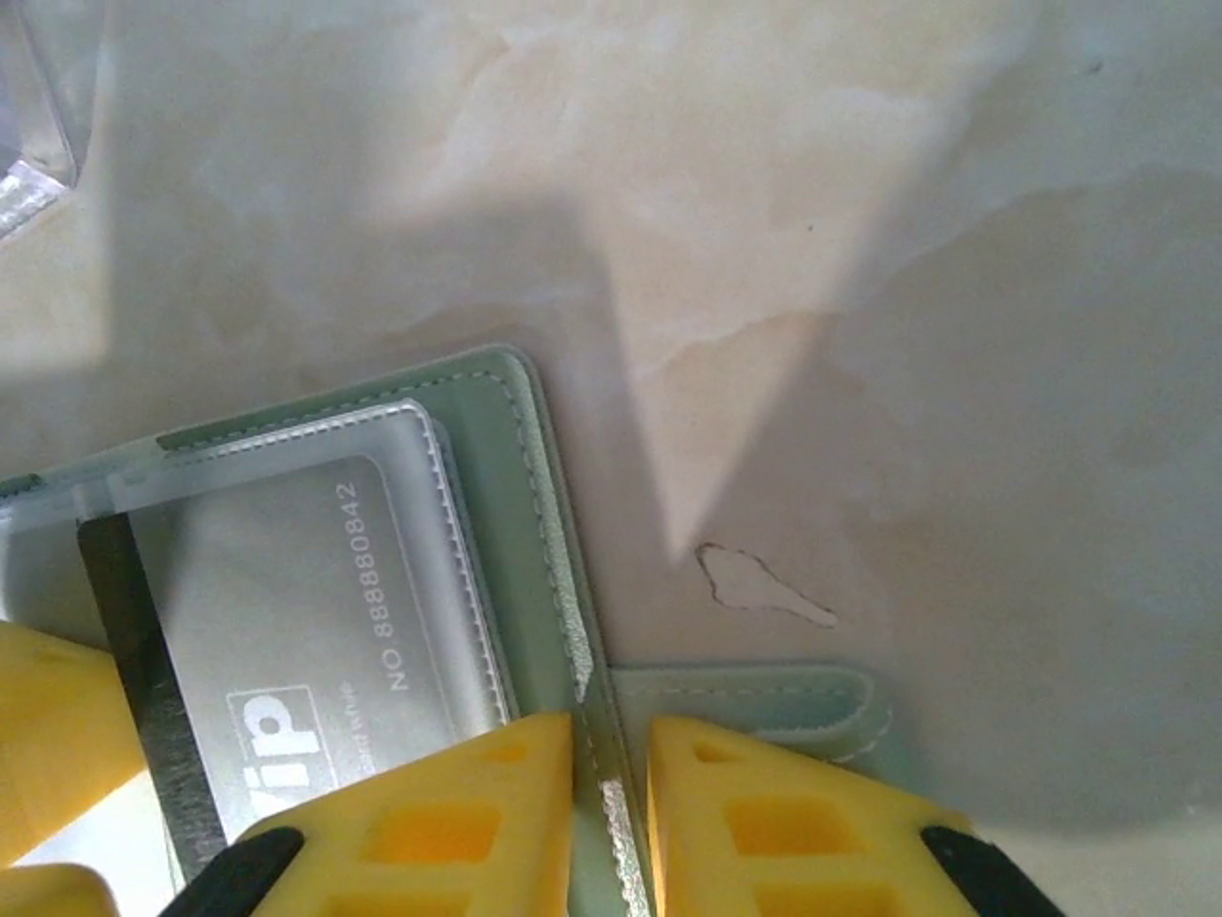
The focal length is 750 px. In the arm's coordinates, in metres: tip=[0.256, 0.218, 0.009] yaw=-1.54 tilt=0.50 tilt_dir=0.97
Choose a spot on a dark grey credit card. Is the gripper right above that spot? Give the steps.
Dark grey credit card: pixel (264, 619)
Going straight down, the gripper lands at: (618, 747)
Error right in the picture: about -0.050 m
Error up in the picture: about 0.013 m
Picture right, in the arm's axes = (cos(yaw), sin(yaw)) = (cos(-1.54), sin(-1.54)) = (0.031, -1.000)
Picture up, in the arm's axes = (-sin(yaw), cos(yaw)) = (1.000, 0.031)
Move = error right * picture right + error up * picture up = -0.050 * (0.031, -1.000) + 0.013 * (1.000, 0.031) = (0.011, 0.050) m
New position = tip + move = (0.256, 0.218) + (0.011, 0.050) = (0.267, 0.268) m
Length of the move = sqrt(0.011^2 + 0.050^2) = 0.051 m
Lined up (within 0.02 m)? 0.051 >= 0.02, so no
